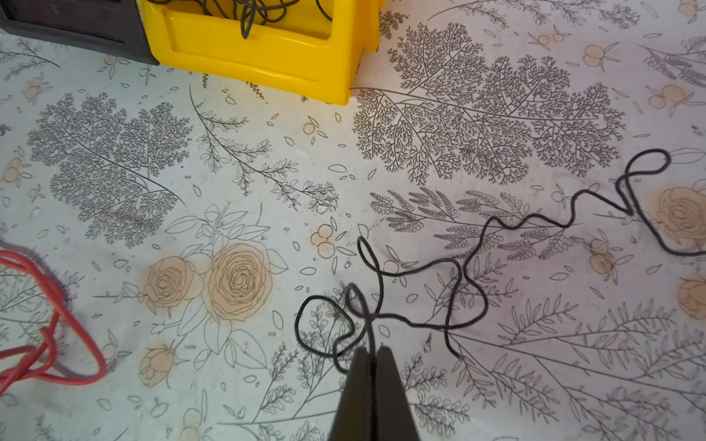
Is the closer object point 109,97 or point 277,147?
point 277,147

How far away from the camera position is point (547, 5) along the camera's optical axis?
0.181 m

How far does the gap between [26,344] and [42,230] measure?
2.43 inches

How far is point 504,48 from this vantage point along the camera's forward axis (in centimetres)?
18.0

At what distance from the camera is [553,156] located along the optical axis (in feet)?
0.533

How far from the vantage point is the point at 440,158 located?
17.3 cm

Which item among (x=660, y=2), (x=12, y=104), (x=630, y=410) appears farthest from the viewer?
(x=12, y=104)

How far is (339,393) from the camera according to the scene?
15.8 centimetres

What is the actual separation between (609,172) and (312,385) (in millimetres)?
190

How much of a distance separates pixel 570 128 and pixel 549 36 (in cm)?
6.1

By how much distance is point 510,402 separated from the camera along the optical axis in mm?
145

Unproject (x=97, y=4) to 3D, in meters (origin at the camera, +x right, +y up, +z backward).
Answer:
(-0.147, 0.117, -0.177)

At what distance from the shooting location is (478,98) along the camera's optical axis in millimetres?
176

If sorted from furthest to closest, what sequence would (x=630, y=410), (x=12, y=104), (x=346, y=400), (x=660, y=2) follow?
(x=12, y=104), (x=660, y=2), (x=630, y=410), (x=346, y=400)

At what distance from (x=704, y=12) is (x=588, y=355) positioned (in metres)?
0.210

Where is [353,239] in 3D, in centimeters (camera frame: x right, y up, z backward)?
(0.1, -0.9, -17.2)

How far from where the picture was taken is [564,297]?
0.149 meters

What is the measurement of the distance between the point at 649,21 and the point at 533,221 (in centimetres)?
14.7

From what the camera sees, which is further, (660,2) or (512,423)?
(660,2)

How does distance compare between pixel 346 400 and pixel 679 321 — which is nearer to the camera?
pixel 346 400

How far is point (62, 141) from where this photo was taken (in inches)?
8.55

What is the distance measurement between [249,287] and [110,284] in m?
0.084

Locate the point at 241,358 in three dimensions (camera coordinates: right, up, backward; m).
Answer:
(-0.057, -0.066, -0.169)
